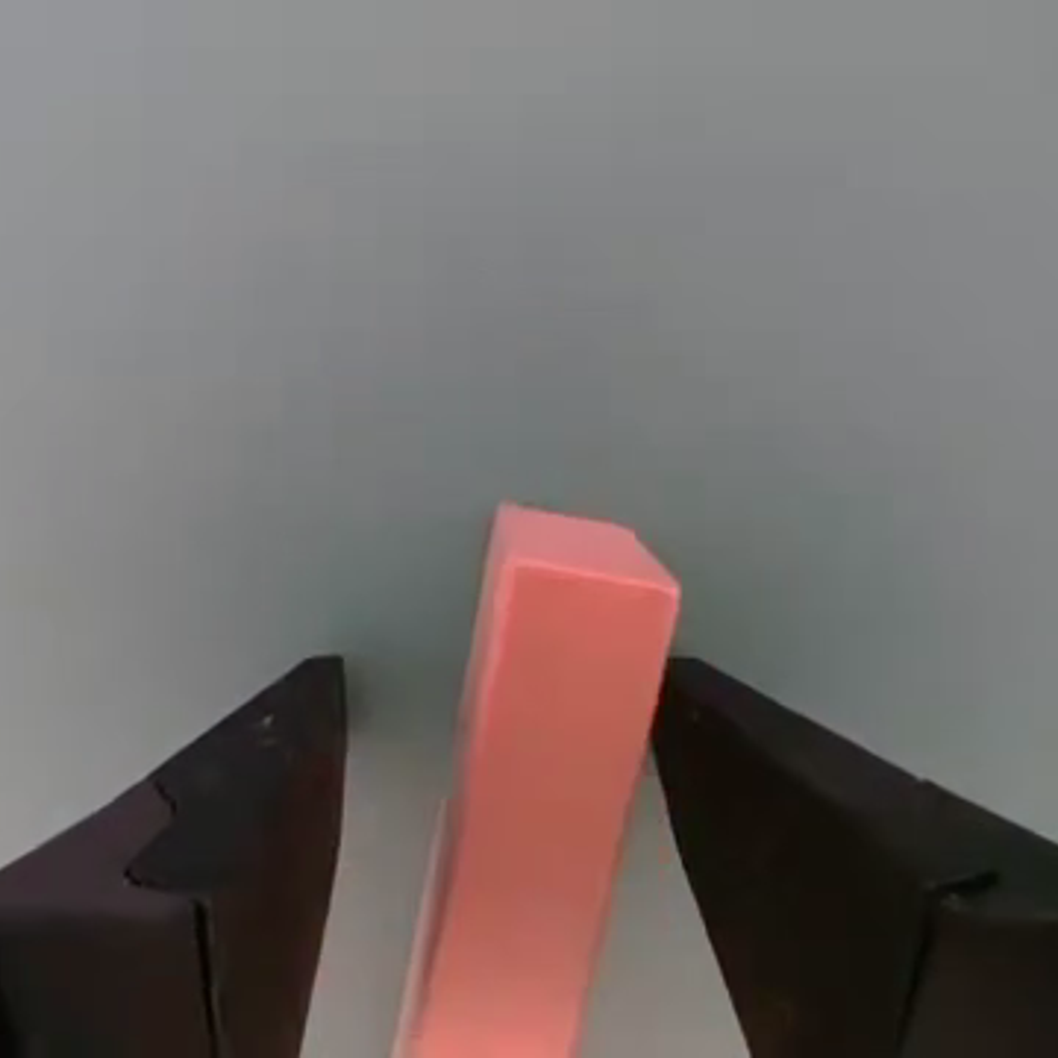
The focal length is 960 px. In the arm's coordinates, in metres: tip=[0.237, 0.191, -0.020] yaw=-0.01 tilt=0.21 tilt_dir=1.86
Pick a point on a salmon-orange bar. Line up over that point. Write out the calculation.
Salmon-orange bar: at (545, 771)
Spot straight below the gripper: (519, 704)
Offset right in the picture ≈ 0.001 m
Offset up in the picture ≈ 0.003 m
Picture right, in the arm's axes = (cos(yaw), sin(yaw)) = (cos(-0.01), sin(-0.01)) = (1.000, -0.010)
Picture up, in the arm's axes = (-sin(yaw), cos(yaw)) = (0.010, 1.000)
Move = offset right · picture right + offset up · picture up = 0.001 · (1.000, -0.010) + 0.003 · (0.010, 1.000) = (0.001, 0.003) m
New position = tip + move = (0.237, 0.191) + (0.001, 0.003) = (0.238, 0.194) m
Distance to move = √(0.001² + 0.003²) = 0.003 m
Already lined up (within 0.02 m)? 0.003 < 0.02, so yes
